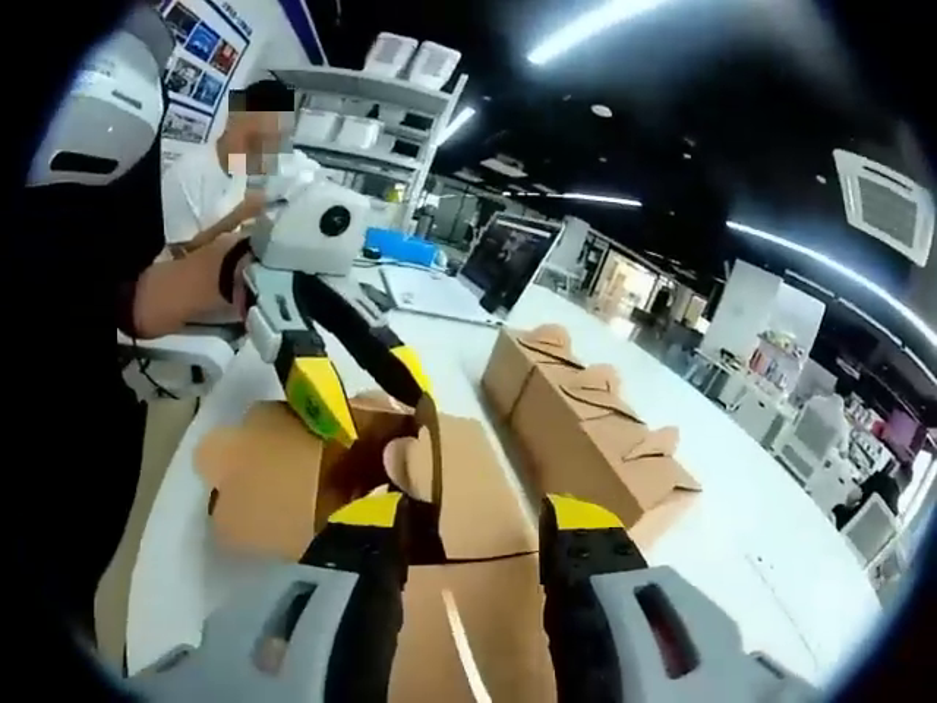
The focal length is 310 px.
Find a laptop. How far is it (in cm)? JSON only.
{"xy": [513, 248], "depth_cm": 72.6}
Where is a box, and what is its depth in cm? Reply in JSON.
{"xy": [545, 344], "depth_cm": 36.6}
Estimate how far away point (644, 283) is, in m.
4.80
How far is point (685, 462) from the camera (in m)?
0.39
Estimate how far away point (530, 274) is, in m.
0.63
